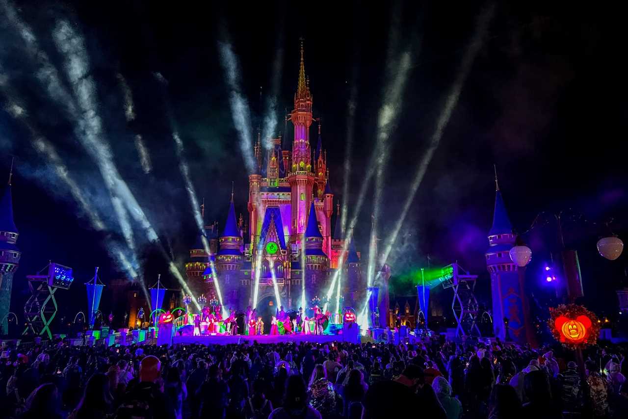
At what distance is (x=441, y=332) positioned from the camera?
41.5m

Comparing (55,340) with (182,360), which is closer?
(182,360)

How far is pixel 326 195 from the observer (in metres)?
70.8

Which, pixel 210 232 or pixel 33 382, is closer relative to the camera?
pixel 33 382

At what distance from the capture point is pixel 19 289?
134ft

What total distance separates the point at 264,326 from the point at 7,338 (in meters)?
26.1

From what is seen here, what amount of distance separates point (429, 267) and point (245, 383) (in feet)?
184

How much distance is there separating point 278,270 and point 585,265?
3460 cm

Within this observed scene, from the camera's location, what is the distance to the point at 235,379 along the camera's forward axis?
340 inches

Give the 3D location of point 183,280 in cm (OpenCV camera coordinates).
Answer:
(-1961, 1075, 6044)

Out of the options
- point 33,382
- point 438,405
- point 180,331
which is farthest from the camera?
point 180,331

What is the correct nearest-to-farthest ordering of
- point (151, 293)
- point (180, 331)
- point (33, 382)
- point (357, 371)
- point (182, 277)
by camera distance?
point (357, 371), point (33, 382), point (180, 331), point (151, 293), point (182, 277)

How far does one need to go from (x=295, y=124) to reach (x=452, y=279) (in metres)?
40.7

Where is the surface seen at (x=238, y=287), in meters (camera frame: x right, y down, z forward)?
(-10.08, 10.48, 53.75)

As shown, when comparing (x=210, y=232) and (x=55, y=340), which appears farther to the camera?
(x=210, y=232)

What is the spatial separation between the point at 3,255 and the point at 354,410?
41648 mm

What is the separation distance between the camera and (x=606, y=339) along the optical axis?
30656 millimetres

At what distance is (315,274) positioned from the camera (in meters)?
54.4

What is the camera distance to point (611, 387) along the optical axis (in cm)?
838

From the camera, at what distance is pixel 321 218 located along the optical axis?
6931 centimetres

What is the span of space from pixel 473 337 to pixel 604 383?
2589 centimetres

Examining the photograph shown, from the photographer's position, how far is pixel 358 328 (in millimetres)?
38000

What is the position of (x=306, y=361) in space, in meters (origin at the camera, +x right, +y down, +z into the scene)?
(-0.22, 4.75, 12.53)
